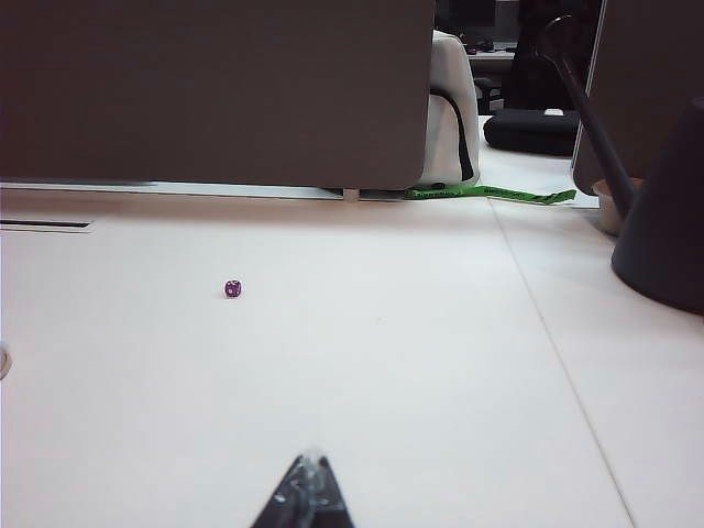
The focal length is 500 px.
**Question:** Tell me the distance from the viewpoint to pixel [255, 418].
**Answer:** roughly 334 millimeters

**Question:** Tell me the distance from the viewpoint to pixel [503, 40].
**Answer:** roughly 3732 millimeters

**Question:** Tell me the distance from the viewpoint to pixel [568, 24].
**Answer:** roughly 610 millimeters

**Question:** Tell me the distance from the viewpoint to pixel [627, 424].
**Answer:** roughly 333 millimeters

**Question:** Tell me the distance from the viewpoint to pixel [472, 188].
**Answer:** roughly 766 millimeters

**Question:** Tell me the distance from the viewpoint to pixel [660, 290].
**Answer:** roughly 476 millimeters

